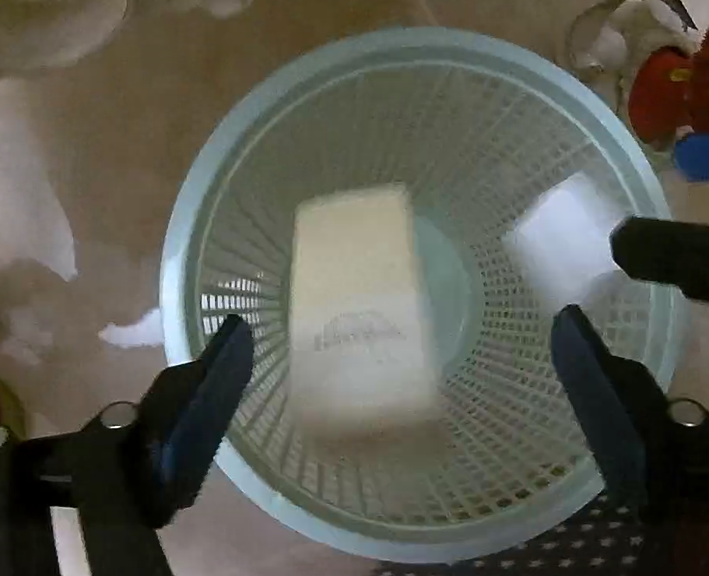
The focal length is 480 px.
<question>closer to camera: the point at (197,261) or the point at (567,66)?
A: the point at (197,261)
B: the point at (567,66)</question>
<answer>A</answer>
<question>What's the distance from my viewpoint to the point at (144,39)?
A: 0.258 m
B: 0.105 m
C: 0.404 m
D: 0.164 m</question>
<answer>C</answer>
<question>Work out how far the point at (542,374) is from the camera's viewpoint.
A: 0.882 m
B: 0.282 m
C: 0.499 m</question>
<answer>B</answer>
